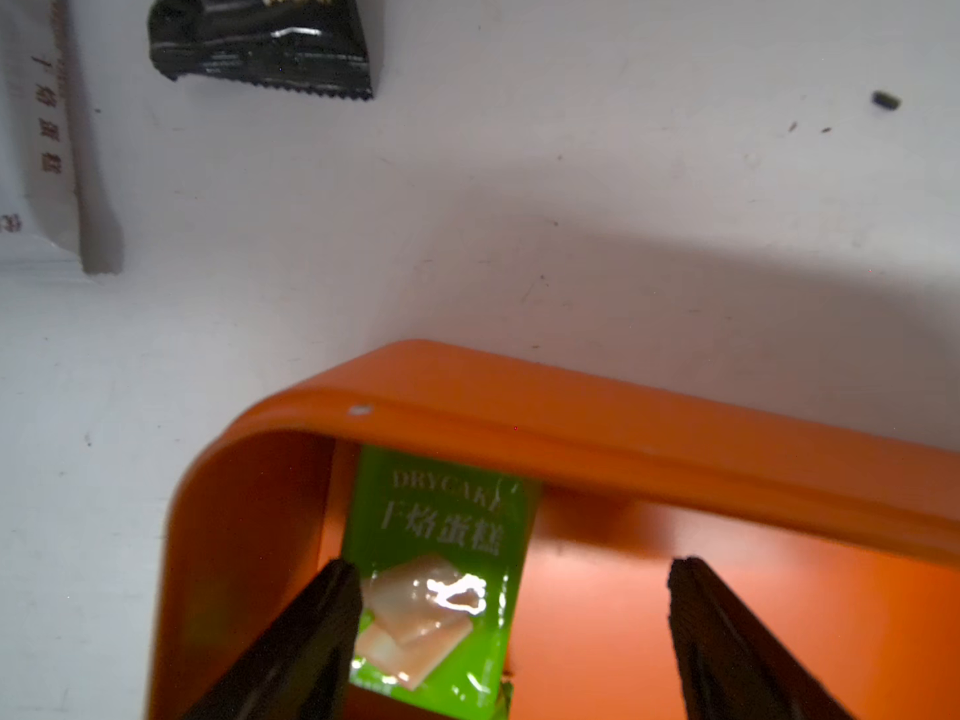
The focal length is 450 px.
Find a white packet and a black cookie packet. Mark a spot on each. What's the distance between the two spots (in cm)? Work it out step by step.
White packet: at (14, 191), depth ≈ 11.0 cm
Black cookie packet: at (252, 14), depth ≈ 10.5 cm
Gap in the image plane ≈ 7.3 cm
Depth gap = 11.0 − 10.5 = 0.5 cm
Straight-line distance = √(gap in the image plane² + depth gap²) = √(7.3² + 0.5²) = 7.3 cm
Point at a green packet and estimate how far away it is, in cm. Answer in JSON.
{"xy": [437, 535], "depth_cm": 10.1}
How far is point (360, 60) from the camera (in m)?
0.109
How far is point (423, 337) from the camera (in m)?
0.118
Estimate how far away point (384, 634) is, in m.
0.102
